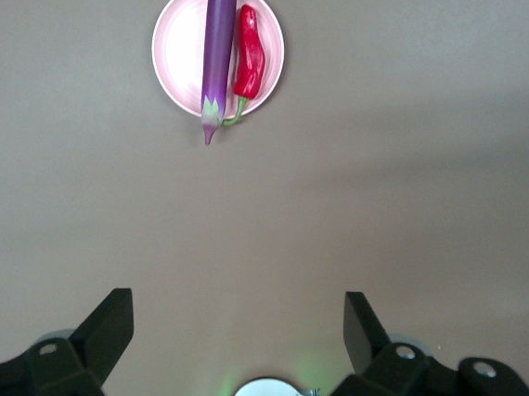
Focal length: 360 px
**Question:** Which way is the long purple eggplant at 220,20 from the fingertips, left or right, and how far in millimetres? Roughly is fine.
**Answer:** left by 48

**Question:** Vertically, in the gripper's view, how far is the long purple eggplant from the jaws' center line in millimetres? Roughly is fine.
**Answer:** up by 249

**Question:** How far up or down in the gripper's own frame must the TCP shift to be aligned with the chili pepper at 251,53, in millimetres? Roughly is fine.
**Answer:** up by 209

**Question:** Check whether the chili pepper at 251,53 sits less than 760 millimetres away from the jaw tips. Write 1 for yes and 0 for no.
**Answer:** 1

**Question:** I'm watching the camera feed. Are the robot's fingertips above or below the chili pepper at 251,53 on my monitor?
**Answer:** below

